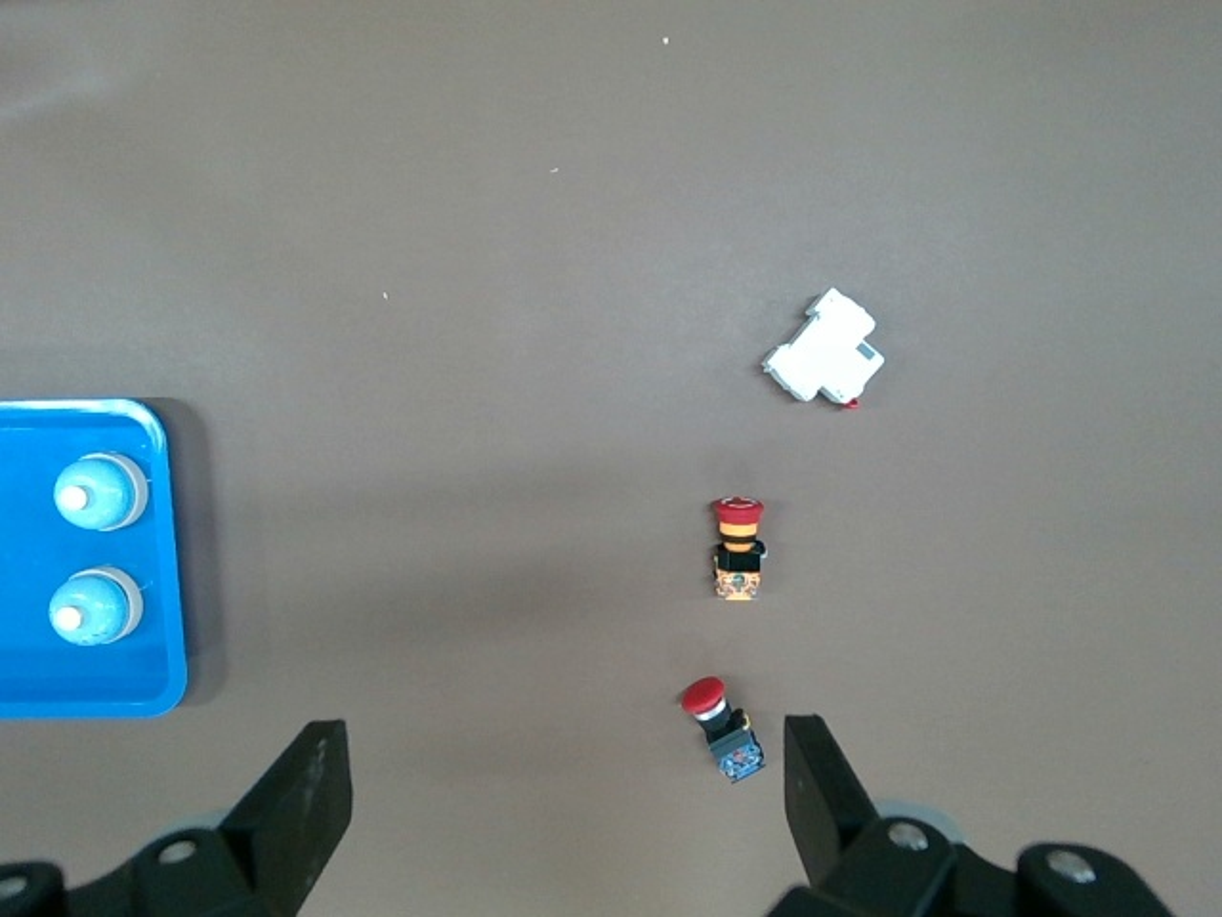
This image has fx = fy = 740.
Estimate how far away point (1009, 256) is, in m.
0.57
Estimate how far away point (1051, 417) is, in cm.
58.1
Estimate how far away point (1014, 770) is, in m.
0.61
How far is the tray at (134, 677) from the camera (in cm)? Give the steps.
Real span ≈ 26.5 cm
Edges: (93, 400), (93, 717)
Span in the image = 717 - 400 = 317 px
Distance = focal length * real span / span in the image = 740 * 26.5 / 317 = 61.9 cm
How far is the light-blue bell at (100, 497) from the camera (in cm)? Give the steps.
Real span ≈ 6.1 cm
Edges: (100, 453), (100, 530)
Span in the image = 530 - 453 = 77 px
Distance = focal length * real span / span in the image = 740 * 6.1 / 77 = 58.6 cm
